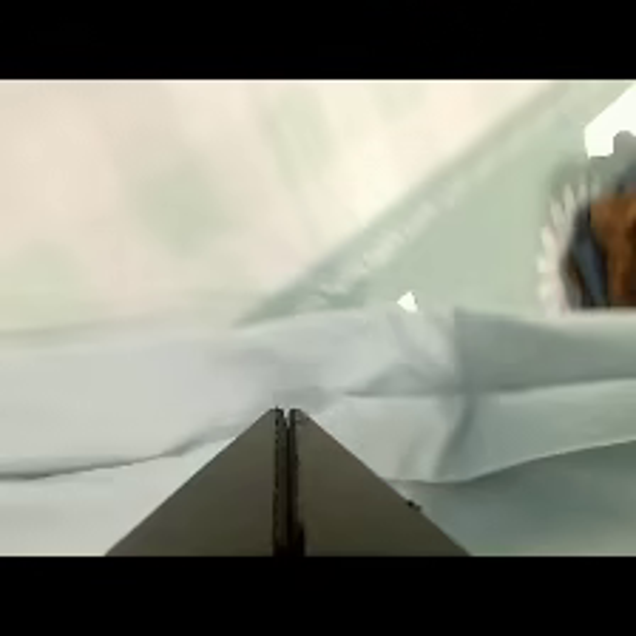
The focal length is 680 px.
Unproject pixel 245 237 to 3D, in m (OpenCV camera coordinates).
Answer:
(-0.025, -0.045, 0.332)

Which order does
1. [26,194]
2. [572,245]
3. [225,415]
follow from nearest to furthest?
[26,194] < [225,415] < [572,245]

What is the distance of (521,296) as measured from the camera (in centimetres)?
48.3

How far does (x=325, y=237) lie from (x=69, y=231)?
0.14 m

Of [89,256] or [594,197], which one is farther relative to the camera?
[594,197]

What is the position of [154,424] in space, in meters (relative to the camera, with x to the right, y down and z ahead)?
(-0.067, 0.045, 0.325)

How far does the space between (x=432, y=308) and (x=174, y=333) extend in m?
0.18

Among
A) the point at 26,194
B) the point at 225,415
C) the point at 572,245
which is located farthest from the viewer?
the point at 572,245

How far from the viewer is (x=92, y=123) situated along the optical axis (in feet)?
0.89

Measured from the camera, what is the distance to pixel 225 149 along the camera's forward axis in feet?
1.03

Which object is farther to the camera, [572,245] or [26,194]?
[572,245]

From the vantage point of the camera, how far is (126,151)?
284 millimetres

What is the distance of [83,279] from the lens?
0.29 m

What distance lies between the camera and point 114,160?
281 millimetres

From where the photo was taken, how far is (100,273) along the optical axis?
0.954ft

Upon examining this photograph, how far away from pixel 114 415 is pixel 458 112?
0.859 ft

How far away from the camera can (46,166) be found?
10.44 inches

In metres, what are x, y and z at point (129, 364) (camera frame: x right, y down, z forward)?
(-0.076, 0.016, 0.309)

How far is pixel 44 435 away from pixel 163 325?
2.78 inches

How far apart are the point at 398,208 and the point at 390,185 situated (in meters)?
0.01

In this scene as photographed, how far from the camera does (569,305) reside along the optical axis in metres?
0.52

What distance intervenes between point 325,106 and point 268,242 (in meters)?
0.07

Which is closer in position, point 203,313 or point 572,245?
point 203,313
